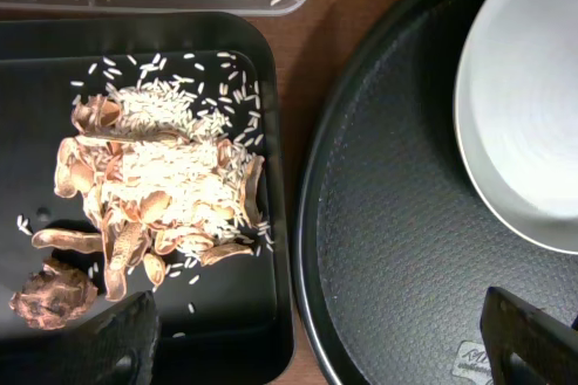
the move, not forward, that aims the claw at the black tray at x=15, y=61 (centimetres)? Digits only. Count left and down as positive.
[+16.0, -3.9]
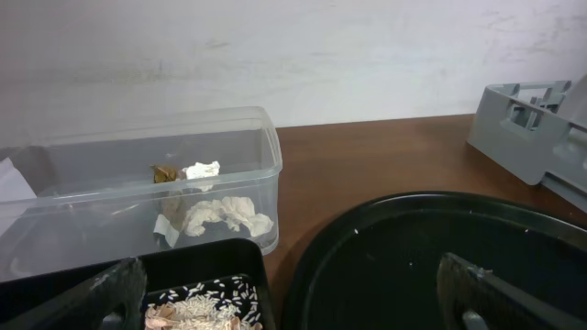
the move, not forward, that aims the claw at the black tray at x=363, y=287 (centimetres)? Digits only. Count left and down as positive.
[-6.7, +15.8]
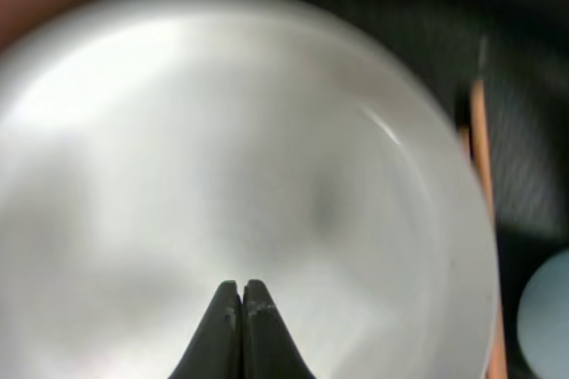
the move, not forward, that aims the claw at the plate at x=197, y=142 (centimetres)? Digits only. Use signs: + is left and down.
[+1.7, -0.6]
